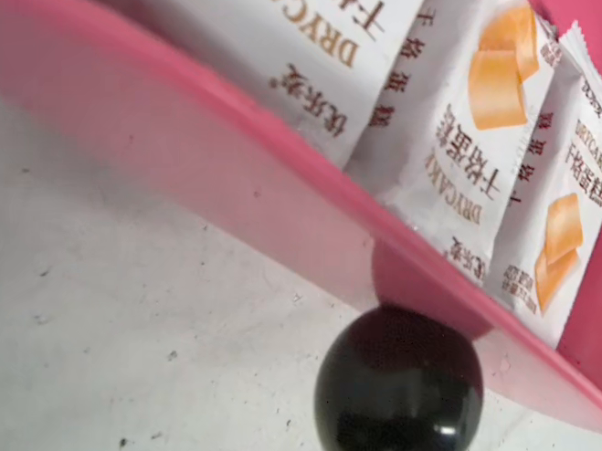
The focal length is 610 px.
From where this photo was taken, how far away is the spot at (105, 306)?
0.162 m
From where this photo was taken, how far away is the spot at (99, 363)?
0.163 m
From where this photo was taken, how far away is the spot at (522, 132)?
0.125 m
From where this photo was taken, how far away is the spot at (265, 395)?
0.197 m
From where this photo was taken, how far away is the spot at (294, 8)?
0.084 m
From where this photo was taken, how far away is the spot at (432, 140)?
0.105 m
Give me the range from the camera to the spot at (462, 382).
0.107 m
